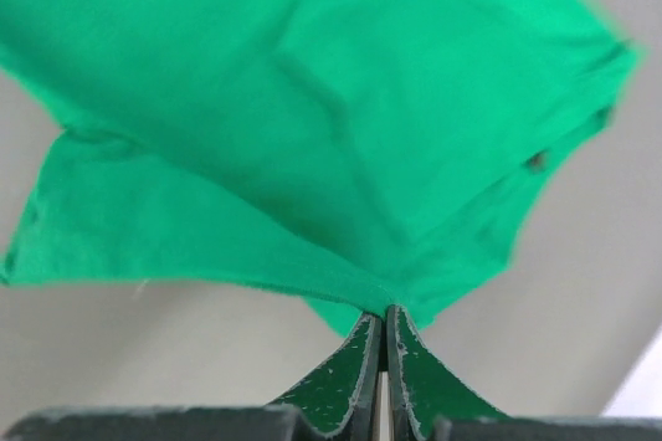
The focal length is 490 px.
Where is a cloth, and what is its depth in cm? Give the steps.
Pixel: (324, 137)
Opposite edges: (55, 142), (585, 142)
Apparent span = 585 - 55 = 530 px
True span ≈ 34.5 cm
Depth = focal length * true span / apparent span = 490 * 34.5 / 530 = 31.9 cm
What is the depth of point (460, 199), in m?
0.336
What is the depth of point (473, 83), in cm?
32.8
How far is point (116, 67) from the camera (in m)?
0.251
